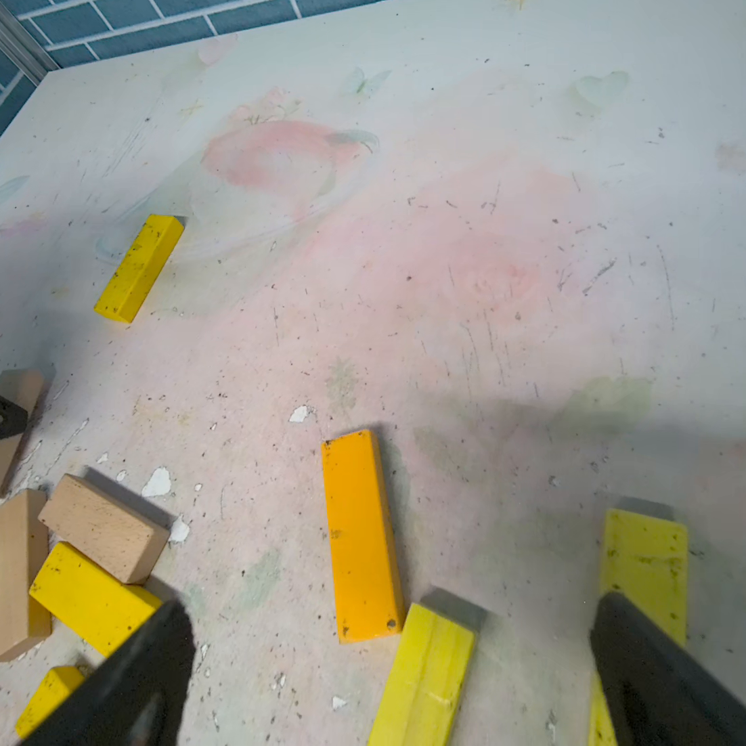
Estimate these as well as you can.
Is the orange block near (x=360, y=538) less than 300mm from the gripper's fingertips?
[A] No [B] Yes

B

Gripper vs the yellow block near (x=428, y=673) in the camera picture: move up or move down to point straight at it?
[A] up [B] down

B

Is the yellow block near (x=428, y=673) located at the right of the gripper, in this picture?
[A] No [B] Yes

B

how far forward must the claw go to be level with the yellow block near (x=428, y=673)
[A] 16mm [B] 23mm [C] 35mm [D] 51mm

D

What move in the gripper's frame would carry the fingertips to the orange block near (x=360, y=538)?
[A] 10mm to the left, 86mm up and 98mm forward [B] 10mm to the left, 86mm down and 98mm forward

B

